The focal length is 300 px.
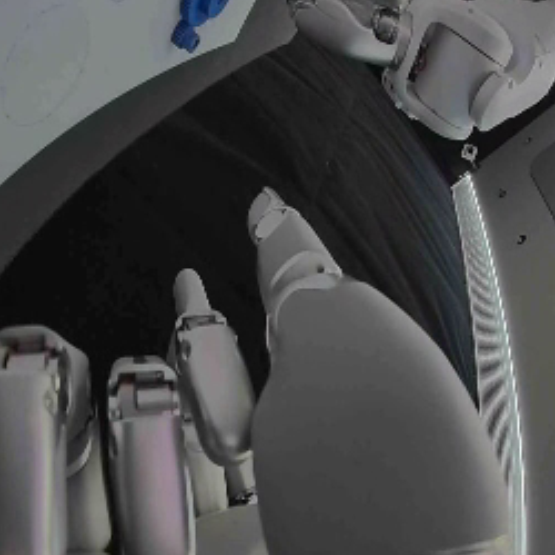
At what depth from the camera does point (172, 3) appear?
19.9 centimetres

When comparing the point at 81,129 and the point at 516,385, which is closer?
the point at 81,129

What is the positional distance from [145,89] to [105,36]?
0.394 ft

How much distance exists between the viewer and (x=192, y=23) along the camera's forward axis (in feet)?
0.735

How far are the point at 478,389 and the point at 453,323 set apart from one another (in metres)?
0.330

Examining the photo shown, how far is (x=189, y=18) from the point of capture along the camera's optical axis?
0.712 ft

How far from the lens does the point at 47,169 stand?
0.199m

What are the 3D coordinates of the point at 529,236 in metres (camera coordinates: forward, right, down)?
(1.658, 1.733, -0.285)

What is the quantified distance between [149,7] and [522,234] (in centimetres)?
239.3

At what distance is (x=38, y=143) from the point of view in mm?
161

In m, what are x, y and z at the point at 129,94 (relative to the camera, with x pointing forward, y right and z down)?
(0.253, -0.140, -0.145)

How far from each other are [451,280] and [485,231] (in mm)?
787

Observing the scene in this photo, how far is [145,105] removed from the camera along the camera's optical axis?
0.971 feet

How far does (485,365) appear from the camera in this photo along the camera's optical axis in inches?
56.84

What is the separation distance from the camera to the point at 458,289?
1.745 m

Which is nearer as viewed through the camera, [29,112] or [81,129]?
[29,112]

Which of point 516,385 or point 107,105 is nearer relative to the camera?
point 107,105

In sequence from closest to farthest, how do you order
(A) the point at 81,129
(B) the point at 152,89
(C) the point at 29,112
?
(C) the point at 29,112, (A) the point at 81,129, (B) the point at 152,89

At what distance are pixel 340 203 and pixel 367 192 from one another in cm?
27.2

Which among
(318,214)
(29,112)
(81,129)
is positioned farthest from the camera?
(318,214)

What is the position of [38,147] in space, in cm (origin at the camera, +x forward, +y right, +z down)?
(16.4, -16.3, -7.8)

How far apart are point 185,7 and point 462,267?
232.0 centimetres

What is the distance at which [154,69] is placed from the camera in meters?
0.243
